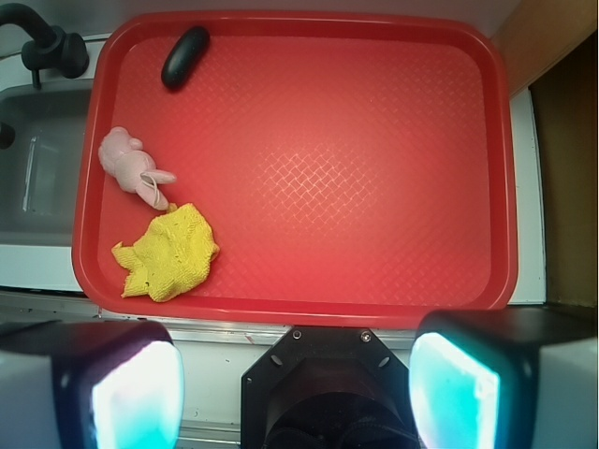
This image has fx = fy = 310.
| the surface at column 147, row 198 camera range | 11.4 inches |
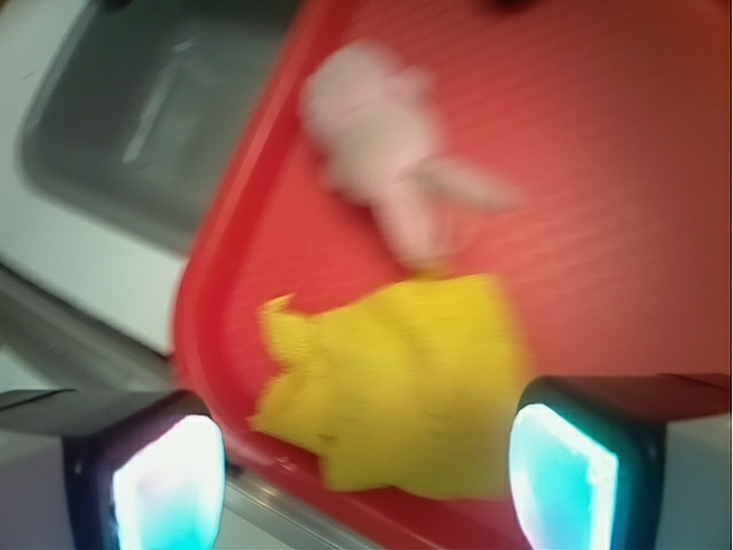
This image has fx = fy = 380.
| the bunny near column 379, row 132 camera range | 7.1 inches |
